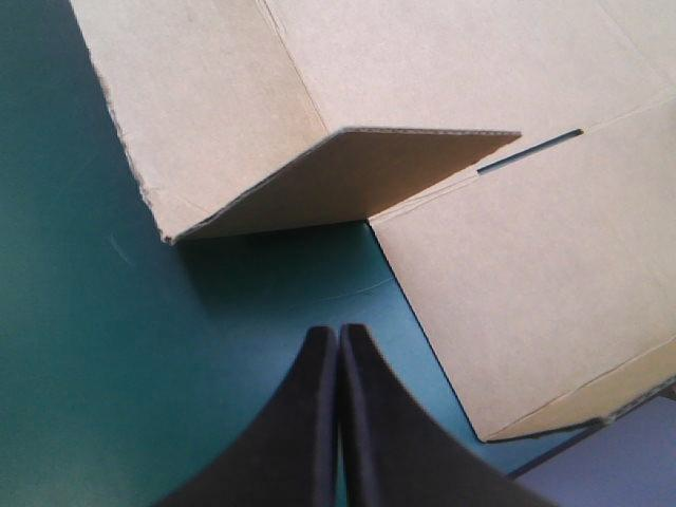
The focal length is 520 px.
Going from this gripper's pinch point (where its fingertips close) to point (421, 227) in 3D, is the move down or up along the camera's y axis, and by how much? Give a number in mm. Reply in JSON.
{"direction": "up", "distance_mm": 31}

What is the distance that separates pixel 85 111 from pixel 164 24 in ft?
0.209

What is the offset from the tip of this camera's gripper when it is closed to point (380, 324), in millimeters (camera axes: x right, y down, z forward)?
(19, 11, 108)

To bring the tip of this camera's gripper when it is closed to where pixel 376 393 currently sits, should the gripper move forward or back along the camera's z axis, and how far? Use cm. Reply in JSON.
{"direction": "back", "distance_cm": 3.4}

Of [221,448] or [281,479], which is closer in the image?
[281,479]

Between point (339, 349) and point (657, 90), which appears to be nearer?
point (339, 349)

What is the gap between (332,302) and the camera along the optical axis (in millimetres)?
230

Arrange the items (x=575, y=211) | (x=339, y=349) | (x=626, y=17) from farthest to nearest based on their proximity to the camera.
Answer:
(x=626, y=17) > (x=575, y=211) > (x=339, y=349)

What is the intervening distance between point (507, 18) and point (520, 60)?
0.095 feet

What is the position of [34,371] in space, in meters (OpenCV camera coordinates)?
(-0.122, 0.059, 0.215)

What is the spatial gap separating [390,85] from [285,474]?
0.778 feet

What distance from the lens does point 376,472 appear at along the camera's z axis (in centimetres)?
6.5

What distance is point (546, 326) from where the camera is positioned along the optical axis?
0.759ft

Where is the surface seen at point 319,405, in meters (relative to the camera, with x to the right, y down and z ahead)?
(-0.002, 0.028, 0.083)

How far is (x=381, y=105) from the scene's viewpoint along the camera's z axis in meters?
0.269

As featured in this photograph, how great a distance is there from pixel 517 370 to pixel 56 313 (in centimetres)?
19.7

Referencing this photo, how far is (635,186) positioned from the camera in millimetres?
259

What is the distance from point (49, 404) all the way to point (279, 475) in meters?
0.186

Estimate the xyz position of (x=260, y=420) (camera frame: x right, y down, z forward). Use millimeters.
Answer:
(-11, 29, 79)

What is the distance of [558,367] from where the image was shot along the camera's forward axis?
225mm

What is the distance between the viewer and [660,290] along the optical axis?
0.240m

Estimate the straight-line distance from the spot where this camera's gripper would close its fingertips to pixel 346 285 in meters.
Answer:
0.114

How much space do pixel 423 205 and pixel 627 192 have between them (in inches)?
3.98

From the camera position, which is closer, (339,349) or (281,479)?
(281,479)

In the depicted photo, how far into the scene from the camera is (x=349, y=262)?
23.7cm

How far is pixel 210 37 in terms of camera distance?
0.280m

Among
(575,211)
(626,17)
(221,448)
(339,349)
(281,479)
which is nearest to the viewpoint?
(281,479)
